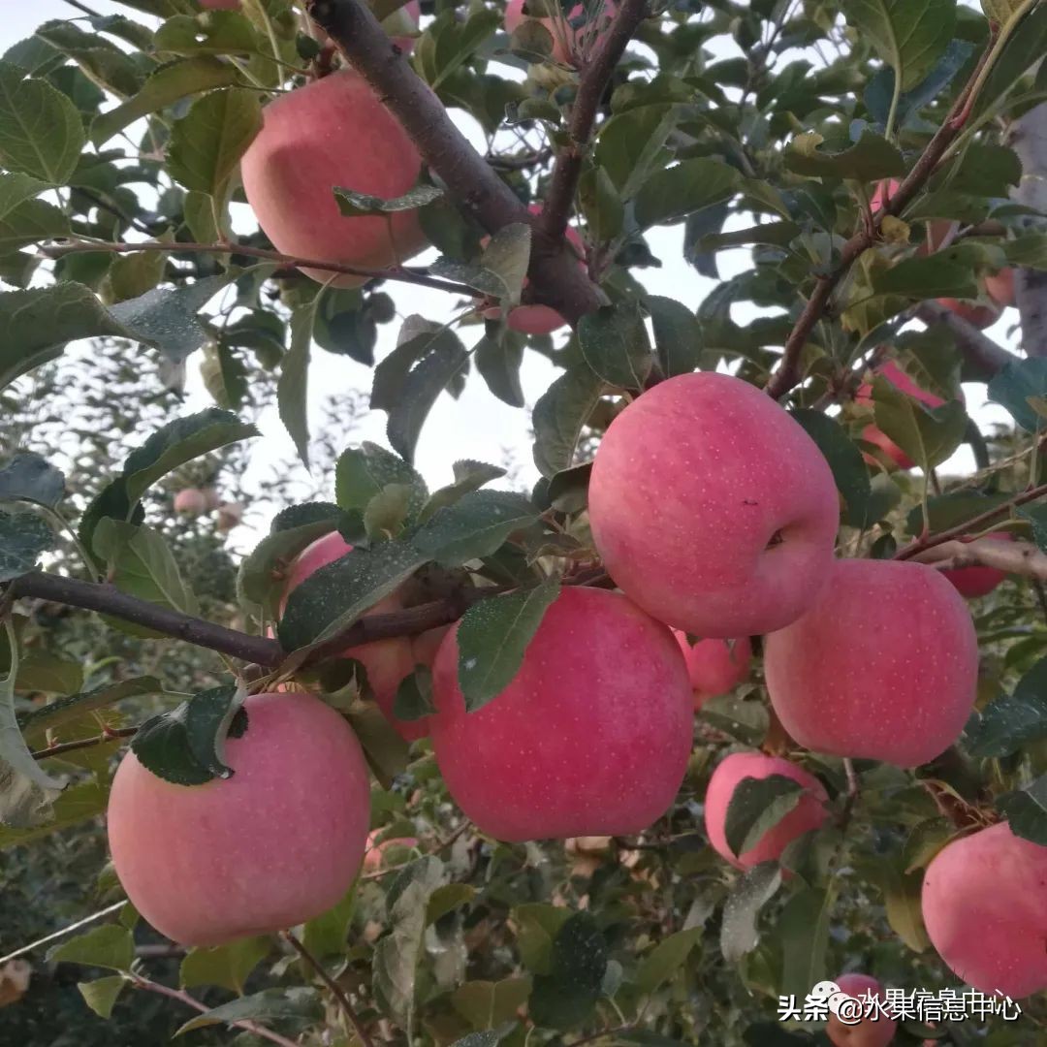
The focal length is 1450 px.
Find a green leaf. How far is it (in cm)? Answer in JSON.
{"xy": [403, 939], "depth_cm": 59.0}
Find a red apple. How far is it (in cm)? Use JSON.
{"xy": [246, 828], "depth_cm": 45.4}
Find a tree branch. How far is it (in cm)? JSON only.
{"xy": [266, 256], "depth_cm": 54.4}
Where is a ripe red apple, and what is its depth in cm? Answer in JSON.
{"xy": [570, 727], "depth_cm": 46.8}
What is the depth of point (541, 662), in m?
0.472
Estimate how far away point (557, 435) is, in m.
0.512
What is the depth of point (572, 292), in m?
0.544
